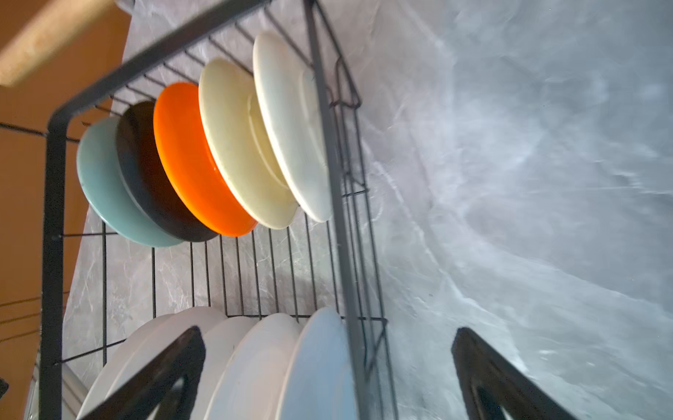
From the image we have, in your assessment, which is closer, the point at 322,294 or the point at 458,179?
the point at 458,179

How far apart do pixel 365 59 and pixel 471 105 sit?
0.418 feet

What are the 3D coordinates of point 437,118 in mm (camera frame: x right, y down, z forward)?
(104, -89, 253)

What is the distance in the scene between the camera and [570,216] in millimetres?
212

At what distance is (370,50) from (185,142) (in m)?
0.223

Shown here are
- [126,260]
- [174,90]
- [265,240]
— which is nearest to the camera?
[174,90]

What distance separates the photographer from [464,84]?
0.804 feet

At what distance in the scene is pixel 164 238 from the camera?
24.3 cm

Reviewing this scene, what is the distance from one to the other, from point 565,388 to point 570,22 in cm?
29.3

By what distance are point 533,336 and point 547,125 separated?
17.2 centimetres

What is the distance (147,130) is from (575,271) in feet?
1.264

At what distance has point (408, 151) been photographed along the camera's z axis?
26.3 centimetres

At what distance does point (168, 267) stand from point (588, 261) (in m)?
0.512

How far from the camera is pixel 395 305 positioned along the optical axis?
0.262 meters

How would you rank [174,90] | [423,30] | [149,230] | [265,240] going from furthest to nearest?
[265,240] → [423,30] → [149,230] → [174,90]

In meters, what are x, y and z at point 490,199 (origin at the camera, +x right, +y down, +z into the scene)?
(0.144, -0.010, 0.234)

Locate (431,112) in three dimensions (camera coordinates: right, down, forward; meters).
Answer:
(0.098, -0.096, 0.255)

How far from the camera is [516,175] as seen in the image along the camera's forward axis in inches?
8.94

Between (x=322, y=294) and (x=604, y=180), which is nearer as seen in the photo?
(x=604, y=180)

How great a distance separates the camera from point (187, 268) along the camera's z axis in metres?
0.378

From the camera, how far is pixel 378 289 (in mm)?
269

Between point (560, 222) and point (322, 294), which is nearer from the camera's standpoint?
point (560, 222)

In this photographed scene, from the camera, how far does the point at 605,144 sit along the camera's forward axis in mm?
205
